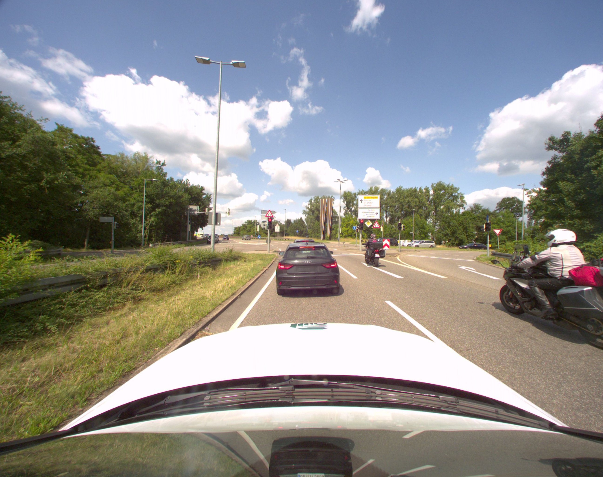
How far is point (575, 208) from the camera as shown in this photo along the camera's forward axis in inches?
694

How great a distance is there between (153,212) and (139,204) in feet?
7.91

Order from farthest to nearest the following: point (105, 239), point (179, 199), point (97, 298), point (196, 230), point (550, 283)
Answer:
point (196, 230) → point (179, 199) → point (105, 239) → point (97, 298) → point (550, 283)

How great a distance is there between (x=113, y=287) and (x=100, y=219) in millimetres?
21508

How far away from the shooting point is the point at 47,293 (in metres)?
3.61

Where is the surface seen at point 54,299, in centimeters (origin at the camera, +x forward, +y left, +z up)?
(351, 391, -96)

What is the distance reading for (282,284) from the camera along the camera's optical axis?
576 centimetres

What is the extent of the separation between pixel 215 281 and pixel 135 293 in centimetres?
254

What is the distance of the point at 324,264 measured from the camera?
5.78m

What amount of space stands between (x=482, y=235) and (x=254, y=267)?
91695 millimetres

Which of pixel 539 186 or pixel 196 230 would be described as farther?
pixel 196 230

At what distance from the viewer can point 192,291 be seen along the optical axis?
18.7 ft

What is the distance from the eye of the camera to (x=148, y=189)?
29186 millimetres

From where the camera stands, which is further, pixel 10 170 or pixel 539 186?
pixel 539 186

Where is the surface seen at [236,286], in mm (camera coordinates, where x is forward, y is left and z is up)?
(6627, 2044, -1424)

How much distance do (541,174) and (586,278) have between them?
26.6 metres

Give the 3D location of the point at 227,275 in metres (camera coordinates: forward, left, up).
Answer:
(8.34, 2.90, -1.38)

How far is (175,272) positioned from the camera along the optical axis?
6.82 meters

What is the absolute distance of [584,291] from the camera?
9.94 feet

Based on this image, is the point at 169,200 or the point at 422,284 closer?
the point at 422,284

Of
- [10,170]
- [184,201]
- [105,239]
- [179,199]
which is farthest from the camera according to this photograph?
[179,199]

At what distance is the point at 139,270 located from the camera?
539cm

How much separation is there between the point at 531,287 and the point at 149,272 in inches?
315
